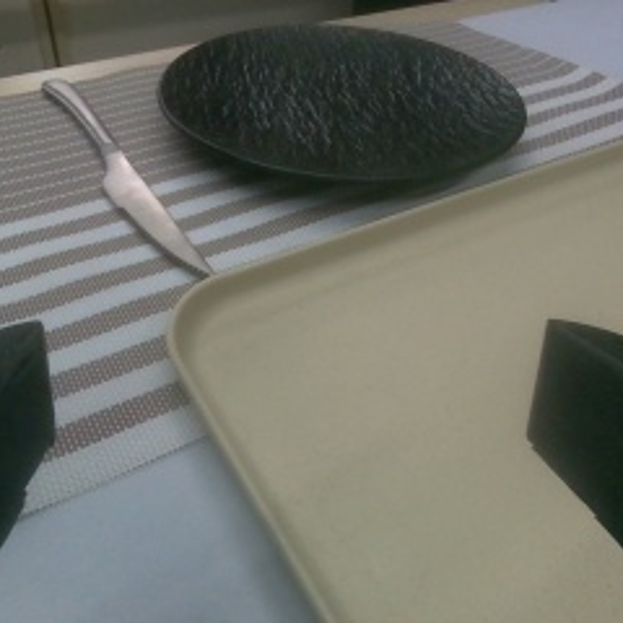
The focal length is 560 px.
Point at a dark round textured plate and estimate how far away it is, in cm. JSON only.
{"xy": [338, 102], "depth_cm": 34.0}
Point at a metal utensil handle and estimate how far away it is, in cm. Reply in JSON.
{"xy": [63, 92], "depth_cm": 36.1}
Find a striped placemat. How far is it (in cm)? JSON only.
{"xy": [42, 258], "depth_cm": 24.3}
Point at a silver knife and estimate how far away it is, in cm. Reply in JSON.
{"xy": [128, 188], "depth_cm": 27.8}
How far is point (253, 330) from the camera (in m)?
0.207
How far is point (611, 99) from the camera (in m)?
0.372
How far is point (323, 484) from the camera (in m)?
0.164
